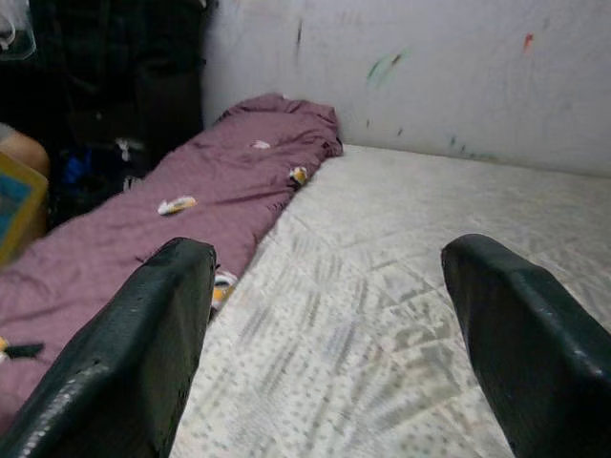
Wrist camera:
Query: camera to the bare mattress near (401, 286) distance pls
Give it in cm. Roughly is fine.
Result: The camera is 70 cm from the bare mattress near (401, 286).
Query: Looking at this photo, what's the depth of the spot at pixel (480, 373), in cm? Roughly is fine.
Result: Around 9 cm.
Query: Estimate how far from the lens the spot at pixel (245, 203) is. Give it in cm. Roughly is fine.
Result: About 91 cm from the camera.
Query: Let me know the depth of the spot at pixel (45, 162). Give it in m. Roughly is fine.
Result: Approximately 1.08 m.
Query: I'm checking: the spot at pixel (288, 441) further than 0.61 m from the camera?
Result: no
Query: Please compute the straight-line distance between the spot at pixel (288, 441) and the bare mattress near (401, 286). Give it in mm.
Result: Close to 347 mm.
